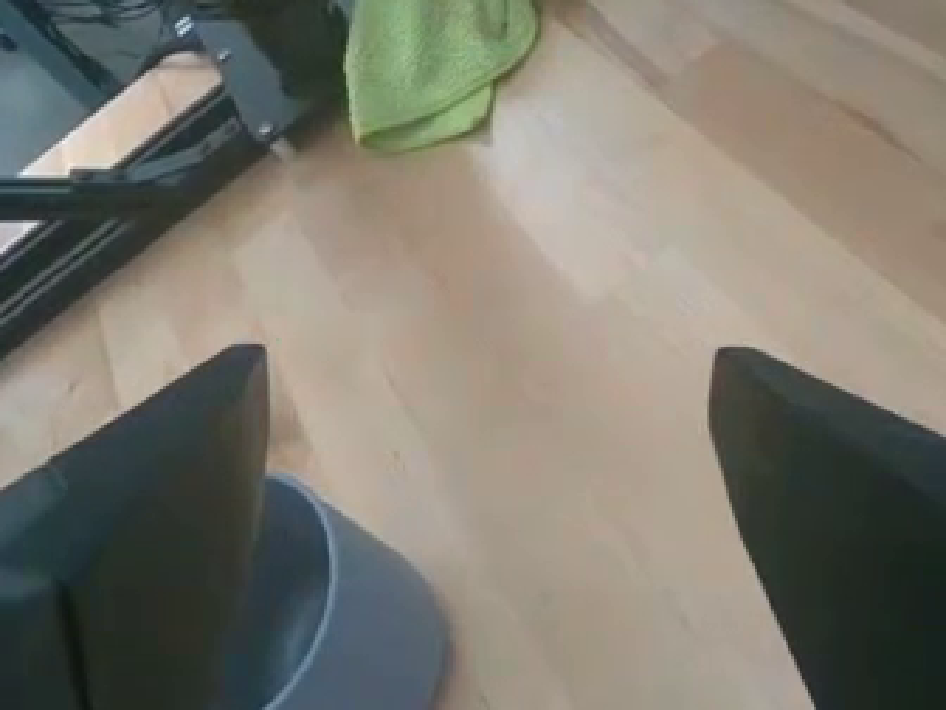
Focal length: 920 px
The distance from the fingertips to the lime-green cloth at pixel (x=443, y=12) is 43.6 cm.
